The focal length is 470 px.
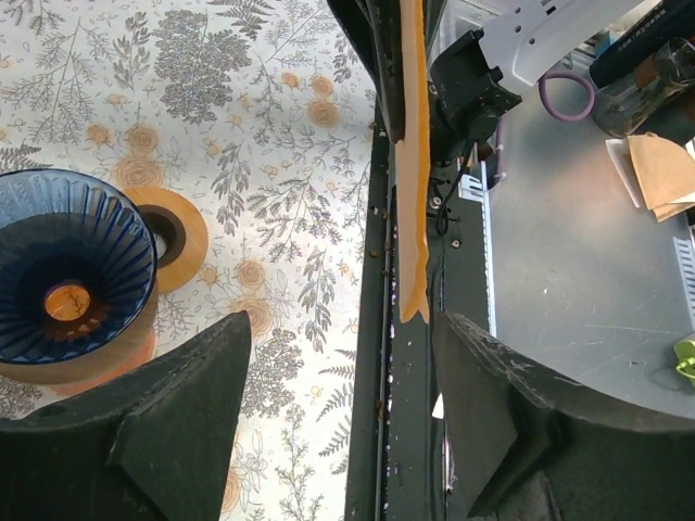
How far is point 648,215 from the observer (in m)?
0.702

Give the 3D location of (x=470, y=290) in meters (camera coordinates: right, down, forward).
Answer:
(0.141, 0.034, 0.532)

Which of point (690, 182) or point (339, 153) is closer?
point (339, 153)

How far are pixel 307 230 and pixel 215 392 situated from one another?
386 millimetres

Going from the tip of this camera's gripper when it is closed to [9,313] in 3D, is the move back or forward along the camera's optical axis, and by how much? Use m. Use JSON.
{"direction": "forward", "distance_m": 0.091}

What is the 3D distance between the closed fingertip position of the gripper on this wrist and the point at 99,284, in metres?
0.196

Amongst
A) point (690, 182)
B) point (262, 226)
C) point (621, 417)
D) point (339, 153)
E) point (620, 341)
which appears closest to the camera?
point (621, 417)

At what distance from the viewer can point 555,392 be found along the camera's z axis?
0.082m

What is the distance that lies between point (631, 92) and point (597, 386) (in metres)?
0.448

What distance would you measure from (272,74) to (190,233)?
9.38 inches

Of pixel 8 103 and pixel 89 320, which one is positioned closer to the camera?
pixel 89 320

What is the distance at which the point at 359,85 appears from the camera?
1.939ft

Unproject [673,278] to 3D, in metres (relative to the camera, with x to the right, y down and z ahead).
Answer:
(0.476, 0.026, 0.671)

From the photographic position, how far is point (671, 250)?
692mm

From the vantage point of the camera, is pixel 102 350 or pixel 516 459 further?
pixel 102 350

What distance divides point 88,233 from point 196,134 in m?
0.254

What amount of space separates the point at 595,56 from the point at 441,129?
0.461 meters

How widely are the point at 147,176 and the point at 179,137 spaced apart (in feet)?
0.186

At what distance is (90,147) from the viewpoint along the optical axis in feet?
1.448

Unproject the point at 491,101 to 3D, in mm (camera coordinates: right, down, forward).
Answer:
(142, -157, 460)

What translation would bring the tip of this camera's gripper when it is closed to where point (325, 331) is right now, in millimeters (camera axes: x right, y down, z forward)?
(-20, 49, 309)

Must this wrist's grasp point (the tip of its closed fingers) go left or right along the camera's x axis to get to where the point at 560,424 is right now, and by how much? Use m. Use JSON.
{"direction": "right", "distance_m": 0.031}

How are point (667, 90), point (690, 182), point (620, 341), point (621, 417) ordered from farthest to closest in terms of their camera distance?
1. point (690, 182)
2. point (667, 90)
3. point (620, 341)
4. point (621, 417)

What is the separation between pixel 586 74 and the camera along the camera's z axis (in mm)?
770

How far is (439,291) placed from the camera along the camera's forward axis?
0.518 m

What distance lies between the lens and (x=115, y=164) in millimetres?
444

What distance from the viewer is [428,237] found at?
0.536 metres
